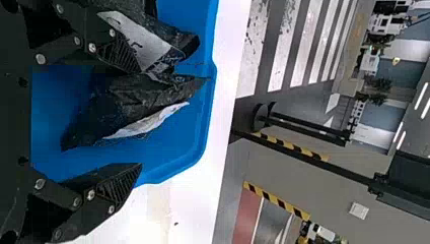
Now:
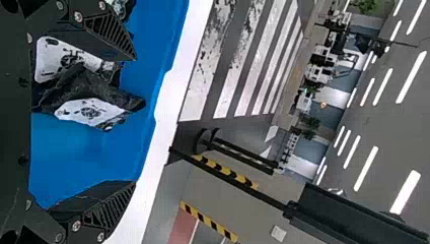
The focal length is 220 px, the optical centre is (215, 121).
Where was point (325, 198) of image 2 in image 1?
[427, 168]
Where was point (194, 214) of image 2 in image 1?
[258, 192]
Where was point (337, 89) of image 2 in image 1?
[413, 40]
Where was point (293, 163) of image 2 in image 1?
[361, 133]
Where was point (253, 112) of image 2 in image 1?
[310, 80]
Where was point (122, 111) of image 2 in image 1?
[167, 47]
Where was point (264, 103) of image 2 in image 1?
[321, 68]
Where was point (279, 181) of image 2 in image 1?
[354, 152]
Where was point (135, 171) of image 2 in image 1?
[197, 143]
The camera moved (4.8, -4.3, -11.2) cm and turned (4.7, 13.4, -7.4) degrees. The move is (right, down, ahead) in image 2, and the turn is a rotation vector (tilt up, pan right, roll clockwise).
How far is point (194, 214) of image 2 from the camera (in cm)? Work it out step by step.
Same point in image 1: (258, 192)
Lens distortion: small
Corrected for the turn = (258, 192) rotated by (-4.7, -13.4, 7.4) degrees = (196, 213)
Parallax in x = 196 - 194 = 2 px, too small to triangulate
Depth ≈ 264.1 cm
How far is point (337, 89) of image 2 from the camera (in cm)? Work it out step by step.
Same point in image 1: (413, 40)
Lens distortion: small
Corrected for the turn = (413, 40) rotated by (-4.7, -13.4, 7.4) degrees = (338, 89)
Parallax in x = 338 - 337 = 1 px, too small to triangulate
Depth ≈ 1178.6 cm
